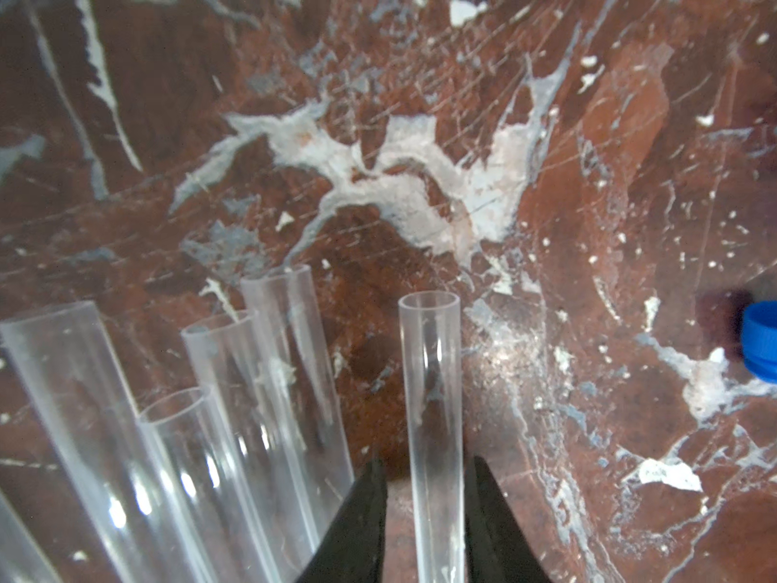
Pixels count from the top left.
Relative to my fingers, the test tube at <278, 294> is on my left.
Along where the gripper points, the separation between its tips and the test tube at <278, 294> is 0.012 m.
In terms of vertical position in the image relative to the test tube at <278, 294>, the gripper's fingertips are further down.
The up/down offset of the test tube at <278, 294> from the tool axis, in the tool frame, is 0.049 m up.
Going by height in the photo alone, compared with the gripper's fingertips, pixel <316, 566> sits lower.
